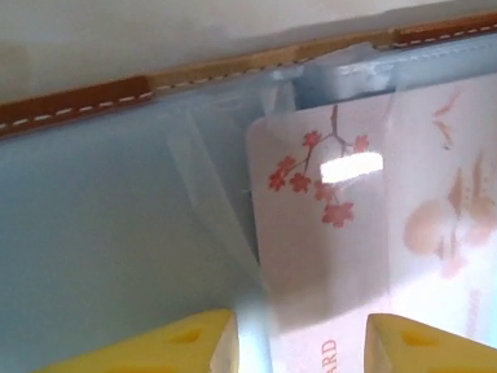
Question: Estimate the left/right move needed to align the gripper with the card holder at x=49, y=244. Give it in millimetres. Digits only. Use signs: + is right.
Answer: -37

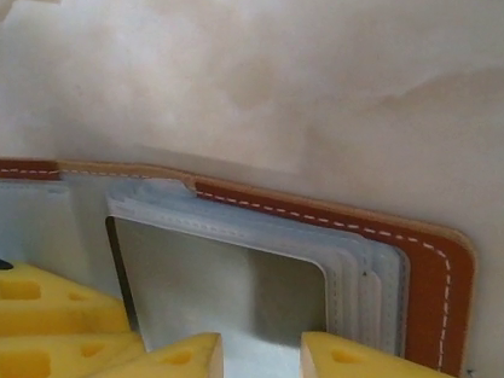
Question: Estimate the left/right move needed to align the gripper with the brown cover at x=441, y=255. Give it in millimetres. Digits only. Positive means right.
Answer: 29

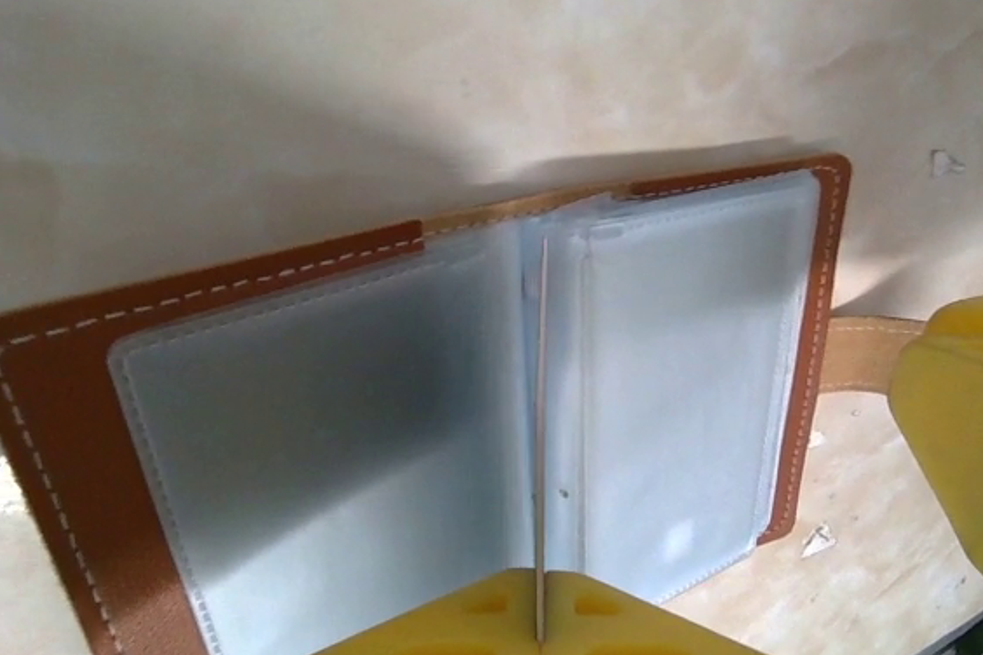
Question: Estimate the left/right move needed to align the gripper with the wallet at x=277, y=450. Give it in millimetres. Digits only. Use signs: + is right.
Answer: -42

